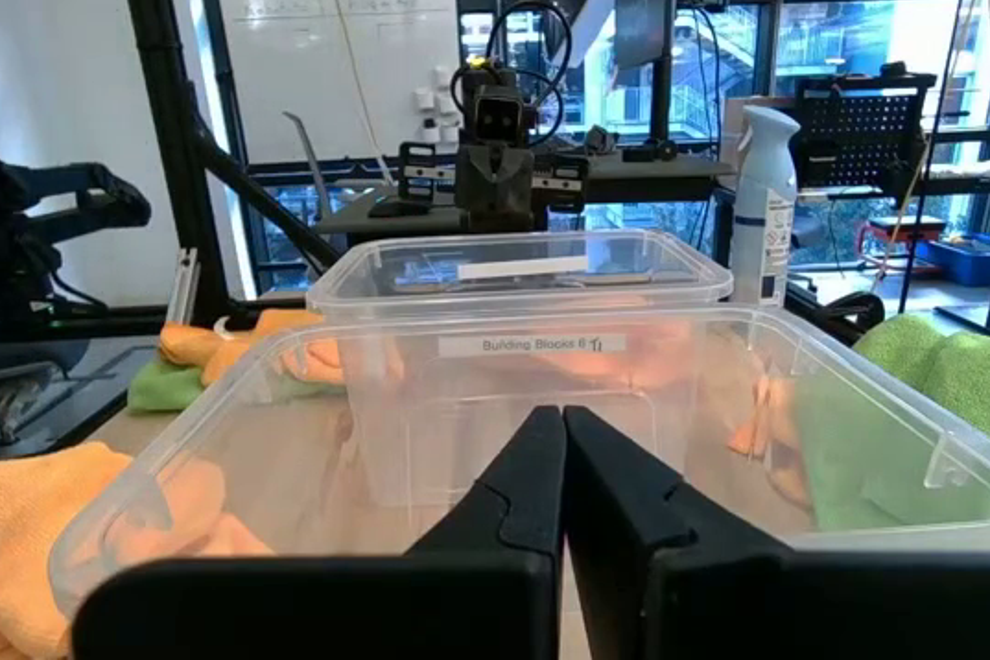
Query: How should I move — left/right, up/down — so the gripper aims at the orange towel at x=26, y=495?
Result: Lining up the fingers on the orange towel at x=26, y=495 means moving them 27.3cm to the left and 14.2cm down.
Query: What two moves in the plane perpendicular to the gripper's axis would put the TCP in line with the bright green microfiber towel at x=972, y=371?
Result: The alignment correction needed for the bright green microfiber towel at x=972, y=371 in gripper coordinates is 26.1cm to the right and 8.9cm down.
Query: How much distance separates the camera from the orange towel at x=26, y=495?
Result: Along the camera's viewing axis, the orange towel at x=26, y=495 is 32.3cm out.
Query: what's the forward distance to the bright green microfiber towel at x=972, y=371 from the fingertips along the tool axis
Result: Measured along the approach axis, the fingertips are short of the bright green microfiber towel at x=972, y=371 by 22.3cm.
